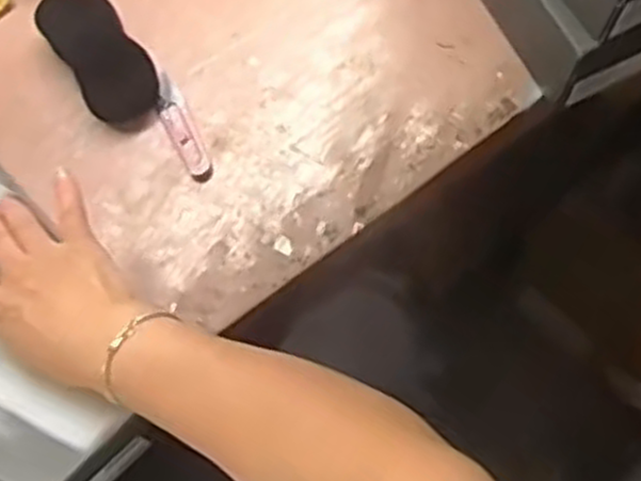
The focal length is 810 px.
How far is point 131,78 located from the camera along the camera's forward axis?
0.675 metres

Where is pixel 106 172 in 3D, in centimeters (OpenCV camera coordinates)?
(-17.2, -5.7, 66.2)

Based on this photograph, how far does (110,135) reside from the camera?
67.5cm

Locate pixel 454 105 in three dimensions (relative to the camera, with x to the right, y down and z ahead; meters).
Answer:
(0.112, -0.113, 0.661)

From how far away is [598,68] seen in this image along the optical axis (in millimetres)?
615

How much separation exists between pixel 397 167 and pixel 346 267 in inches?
3.53

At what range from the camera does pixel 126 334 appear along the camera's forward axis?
0.472 m

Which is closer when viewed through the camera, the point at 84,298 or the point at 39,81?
the point at 84,298

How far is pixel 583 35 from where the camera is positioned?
572 mm

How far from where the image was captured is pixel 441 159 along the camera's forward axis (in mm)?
653

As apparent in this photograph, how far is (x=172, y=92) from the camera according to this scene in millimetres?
682

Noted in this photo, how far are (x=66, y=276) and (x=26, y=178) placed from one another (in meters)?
0.193

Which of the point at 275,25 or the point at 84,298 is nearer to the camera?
the point at 84,298

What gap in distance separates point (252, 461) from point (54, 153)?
362 mm

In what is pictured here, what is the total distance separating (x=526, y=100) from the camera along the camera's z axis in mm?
663

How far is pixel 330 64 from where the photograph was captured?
0.680 meters

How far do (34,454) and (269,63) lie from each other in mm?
355

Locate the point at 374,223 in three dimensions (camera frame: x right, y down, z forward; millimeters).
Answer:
(44, -15, 648)

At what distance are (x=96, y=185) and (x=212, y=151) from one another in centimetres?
9.5

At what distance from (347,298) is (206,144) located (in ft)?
0.559
